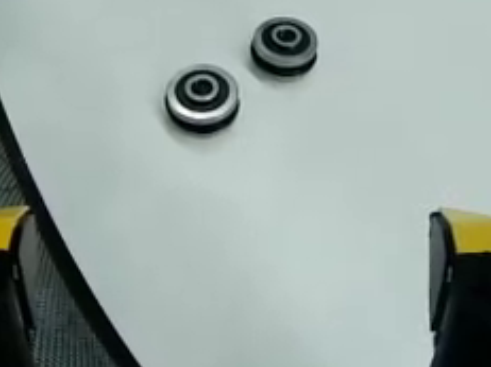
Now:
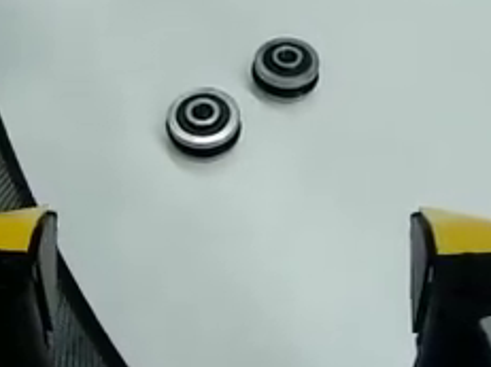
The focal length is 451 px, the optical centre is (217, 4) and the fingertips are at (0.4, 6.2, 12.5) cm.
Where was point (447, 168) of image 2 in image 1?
[445, 157]
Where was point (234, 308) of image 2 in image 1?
[233, 289]
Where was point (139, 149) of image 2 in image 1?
[136, 125]
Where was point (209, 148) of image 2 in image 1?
[208, 124]
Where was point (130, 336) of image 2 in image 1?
[128, 315]
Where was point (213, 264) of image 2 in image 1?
[211, 242]
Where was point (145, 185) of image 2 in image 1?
[142, 164]
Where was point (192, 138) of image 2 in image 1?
[191, 114]
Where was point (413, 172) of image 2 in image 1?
[411, 159]
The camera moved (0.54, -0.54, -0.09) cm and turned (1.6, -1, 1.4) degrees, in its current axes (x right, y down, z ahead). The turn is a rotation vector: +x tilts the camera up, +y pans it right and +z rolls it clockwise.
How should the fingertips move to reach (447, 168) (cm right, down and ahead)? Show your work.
In image 1: (445, 157)
Lens distortion: too large to triangulate
Estimated depth ≈ 22.9 cm
Right of the camera ≈ 13.6 cm
Down from the camera ≈ 9.7 cm
Offset = (right, down, depth) − fingertips = (13.6, 9.7, 22.9) − (0.4, 6.2, 12.5) = (13.2, 3.5, 10.4) cm
Would the fingertips close on that exact spot? no
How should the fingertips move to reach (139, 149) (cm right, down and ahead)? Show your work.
In image 1: (136, 125)
Lens distortion: small
With the camera's turn undone = (136, 125) rotated by (-1.6, 1, -1.4) degrees = (147, 140)
Disparity in y = 140 − 149 = -9 px, too small to triangulate
Estimated depth ≈ 25.3 cm
Right of the camera ≈ -4.6 cm
Down from the camera ≈ 8.5 cm
Offset = (right, down, depth) − fingertips = (-4.6, 8.5, 25.3) − (0.4, 6.2, 12.5) = (-5.0, 2.3, 12.8) cm
Would the fingertips close on that exact spot? no
